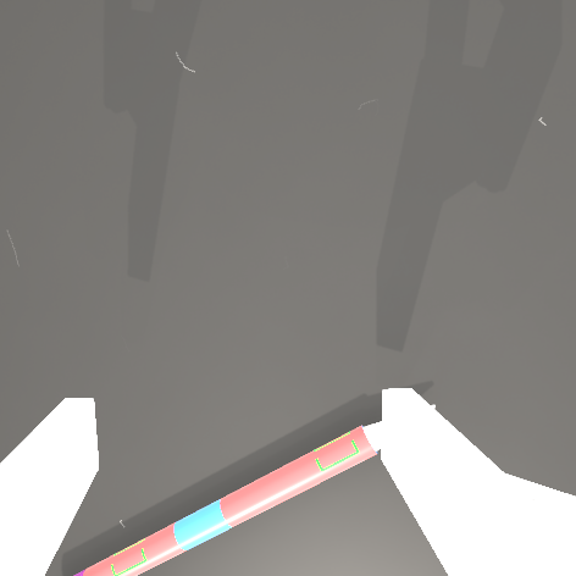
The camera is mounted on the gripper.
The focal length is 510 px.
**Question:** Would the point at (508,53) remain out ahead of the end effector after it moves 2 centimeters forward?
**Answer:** Yes

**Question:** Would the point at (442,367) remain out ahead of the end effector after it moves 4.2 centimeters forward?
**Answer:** No

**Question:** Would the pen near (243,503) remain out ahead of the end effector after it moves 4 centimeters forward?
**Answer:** No

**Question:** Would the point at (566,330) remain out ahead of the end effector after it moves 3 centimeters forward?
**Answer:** No

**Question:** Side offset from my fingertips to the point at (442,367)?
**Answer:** Right: 0.058 meters

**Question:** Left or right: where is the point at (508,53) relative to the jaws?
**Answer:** Right

